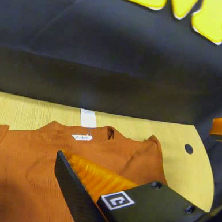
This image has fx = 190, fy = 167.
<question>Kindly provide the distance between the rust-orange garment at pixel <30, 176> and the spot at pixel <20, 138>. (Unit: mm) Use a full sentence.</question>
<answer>The real-world distance between the rust-orange garment at pixel <30, 176> and the spot at pixel <20, 138> is approximately 93 mm.</answer>
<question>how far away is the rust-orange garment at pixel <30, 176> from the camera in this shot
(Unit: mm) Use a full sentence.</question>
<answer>The distance from the camera to the rust-orange garment at pixel <30, 176> is 287 mm.</answer>
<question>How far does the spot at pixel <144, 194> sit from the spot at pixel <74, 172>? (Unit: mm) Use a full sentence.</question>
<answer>distance from the spot at pixel <74, 172> to the spot at pixel <144, 194> is roughly 56 mm</answer>
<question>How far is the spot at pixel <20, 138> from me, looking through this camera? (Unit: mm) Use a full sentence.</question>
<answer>The estimated depth of the spot at pixel <20, 138> from the camera is 328 mm.</answer>
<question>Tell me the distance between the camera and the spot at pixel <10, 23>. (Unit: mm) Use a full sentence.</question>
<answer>From the lens, the spot at pixel <10, 23> is about 241 mm away.</answer>
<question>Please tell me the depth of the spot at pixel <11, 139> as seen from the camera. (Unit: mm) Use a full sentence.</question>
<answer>The distance between the lens and the spot at pixel <11, 139> is 317 mm.</answer>
